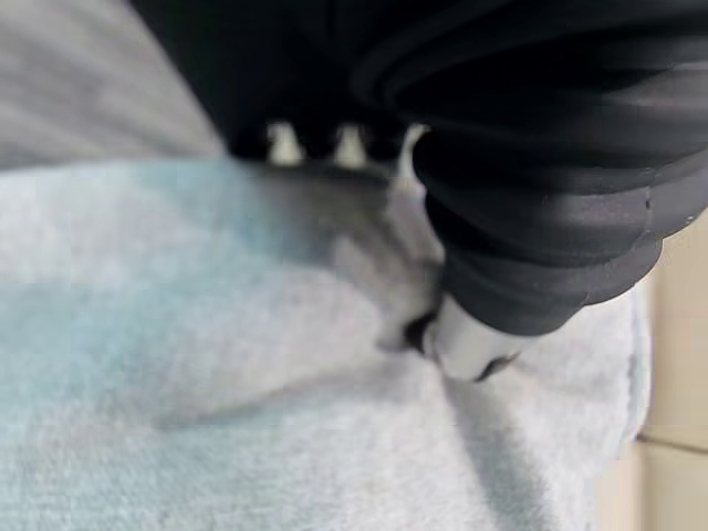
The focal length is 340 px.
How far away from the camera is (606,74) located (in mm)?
62

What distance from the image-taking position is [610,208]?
0.250 ft

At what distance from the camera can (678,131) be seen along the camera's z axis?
0.063 meters

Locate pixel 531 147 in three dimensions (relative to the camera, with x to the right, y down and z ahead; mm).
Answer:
(35, -28, 72)

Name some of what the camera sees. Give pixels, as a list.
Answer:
- cushion (222,387)

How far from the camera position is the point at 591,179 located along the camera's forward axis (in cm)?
7.3

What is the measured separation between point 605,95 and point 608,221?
1.05 inches

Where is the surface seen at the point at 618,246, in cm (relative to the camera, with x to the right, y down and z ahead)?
(5.8, -0.9, 7.9)

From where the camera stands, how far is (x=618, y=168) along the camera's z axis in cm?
7.1

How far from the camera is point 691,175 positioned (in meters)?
0.079

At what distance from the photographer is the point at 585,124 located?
6.5 centimetres

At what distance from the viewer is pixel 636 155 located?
6.7 cm

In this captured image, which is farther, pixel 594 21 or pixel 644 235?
pixel 644 235

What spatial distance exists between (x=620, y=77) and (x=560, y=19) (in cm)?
1.6

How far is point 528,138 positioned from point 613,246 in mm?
32
